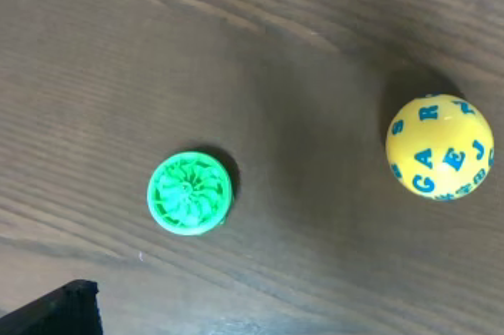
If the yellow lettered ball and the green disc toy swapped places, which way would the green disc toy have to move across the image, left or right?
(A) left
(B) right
B
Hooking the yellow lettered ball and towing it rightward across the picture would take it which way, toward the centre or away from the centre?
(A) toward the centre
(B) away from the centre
B
